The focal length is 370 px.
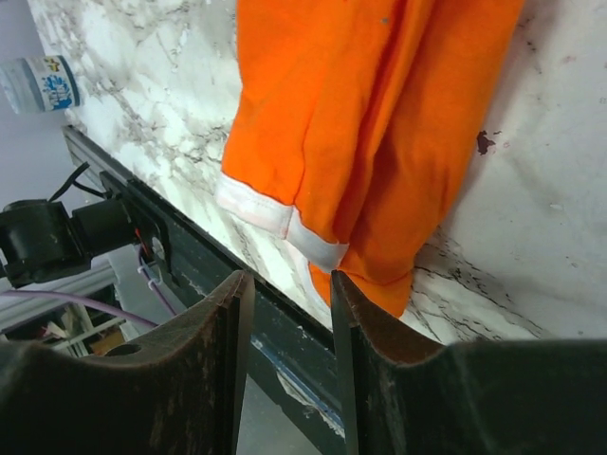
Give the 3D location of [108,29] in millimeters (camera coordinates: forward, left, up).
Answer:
(326, 176, 178)

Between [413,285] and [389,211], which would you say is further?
[413,285]

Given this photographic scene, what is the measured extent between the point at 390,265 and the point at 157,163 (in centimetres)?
28.4

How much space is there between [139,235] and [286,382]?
0.28 metres

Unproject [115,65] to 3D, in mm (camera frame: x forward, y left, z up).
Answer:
(346, 180, 155)

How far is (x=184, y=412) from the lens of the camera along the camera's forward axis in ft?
0.21

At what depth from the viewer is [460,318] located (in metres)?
0.15

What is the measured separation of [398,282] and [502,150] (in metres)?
0.07

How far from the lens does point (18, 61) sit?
447 millimetres

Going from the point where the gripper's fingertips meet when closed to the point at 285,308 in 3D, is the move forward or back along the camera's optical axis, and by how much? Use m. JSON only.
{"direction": "forward", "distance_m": 0.126}

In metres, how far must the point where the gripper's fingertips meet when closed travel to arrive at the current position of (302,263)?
0.07

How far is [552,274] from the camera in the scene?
0.395 feet

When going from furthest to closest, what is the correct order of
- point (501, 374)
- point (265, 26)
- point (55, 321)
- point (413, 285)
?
point (55, 321) → point (413, 285) → point (265, 26) → point (501, 374)

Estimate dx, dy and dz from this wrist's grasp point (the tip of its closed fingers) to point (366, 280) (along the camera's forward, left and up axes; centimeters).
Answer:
(0.8, -3.1, -0.2)

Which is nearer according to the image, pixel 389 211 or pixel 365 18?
pixel 365 18

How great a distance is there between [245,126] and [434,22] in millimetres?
93

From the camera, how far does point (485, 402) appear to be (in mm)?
29

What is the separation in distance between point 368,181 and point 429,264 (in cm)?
5.2

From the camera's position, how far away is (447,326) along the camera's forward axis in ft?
0.53

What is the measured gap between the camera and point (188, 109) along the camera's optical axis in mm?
269

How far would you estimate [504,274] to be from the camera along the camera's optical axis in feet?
0.44

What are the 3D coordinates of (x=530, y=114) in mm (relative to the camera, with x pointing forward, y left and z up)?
(108, -66, 34)

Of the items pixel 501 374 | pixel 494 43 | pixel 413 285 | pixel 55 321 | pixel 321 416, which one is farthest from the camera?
pixel 55 321

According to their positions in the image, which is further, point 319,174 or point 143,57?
point 143,57

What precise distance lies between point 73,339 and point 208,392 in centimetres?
288.4

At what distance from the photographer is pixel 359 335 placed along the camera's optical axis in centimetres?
8.1

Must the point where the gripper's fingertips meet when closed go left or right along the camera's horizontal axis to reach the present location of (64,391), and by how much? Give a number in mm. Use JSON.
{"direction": "left", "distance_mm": 20}
